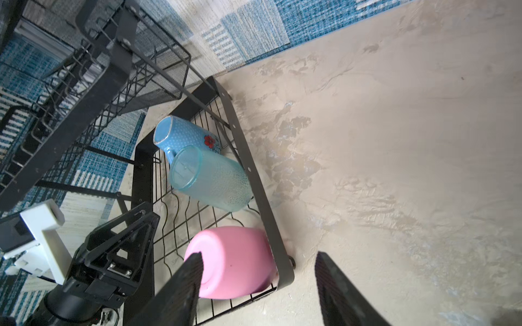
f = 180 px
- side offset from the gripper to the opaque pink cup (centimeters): left by 2.0
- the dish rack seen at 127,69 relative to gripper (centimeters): left by 12.9; up by 8.3; forward by 13.4
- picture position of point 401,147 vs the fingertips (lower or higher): higher
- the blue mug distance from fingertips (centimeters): 28.1
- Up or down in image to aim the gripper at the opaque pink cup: down
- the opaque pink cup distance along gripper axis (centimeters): 6.3
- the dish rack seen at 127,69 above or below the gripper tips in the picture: above
